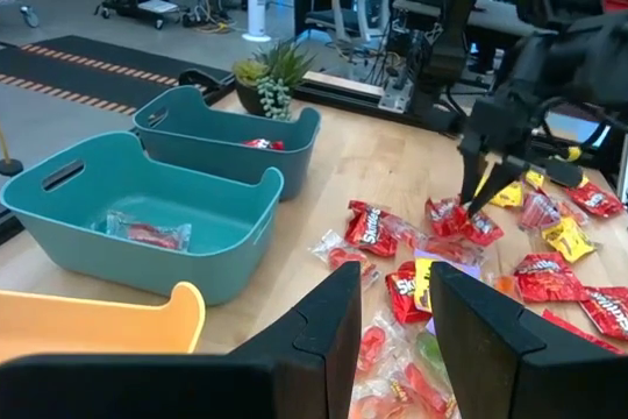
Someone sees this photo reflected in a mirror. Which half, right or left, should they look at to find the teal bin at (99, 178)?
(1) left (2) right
(2) right
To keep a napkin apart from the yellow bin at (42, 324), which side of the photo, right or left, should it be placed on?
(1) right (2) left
(1) right
